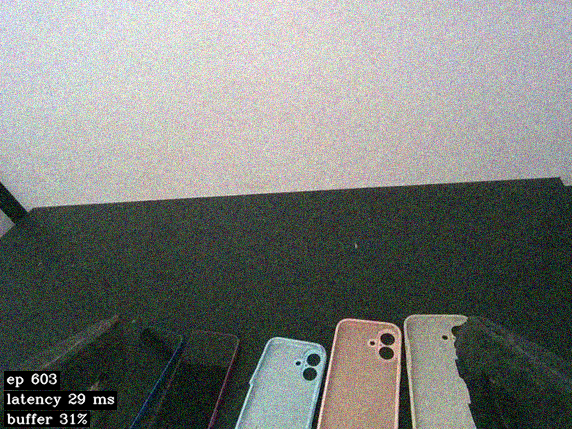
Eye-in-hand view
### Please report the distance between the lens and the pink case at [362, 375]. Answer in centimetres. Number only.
37.8

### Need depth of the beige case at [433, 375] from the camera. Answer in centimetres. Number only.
36.1

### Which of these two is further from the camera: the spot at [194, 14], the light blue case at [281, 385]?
spot at [194, 14]

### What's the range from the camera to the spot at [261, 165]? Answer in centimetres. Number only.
64.8

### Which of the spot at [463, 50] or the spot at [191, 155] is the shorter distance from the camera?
spot at [463, 50]

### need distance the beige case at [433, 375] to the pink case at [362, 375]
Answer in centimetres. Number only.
7.3

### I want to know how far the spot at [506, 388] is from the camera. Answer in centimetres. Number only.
7.4

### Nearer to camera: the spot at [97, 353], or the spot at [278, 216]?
spot at [97, 353]

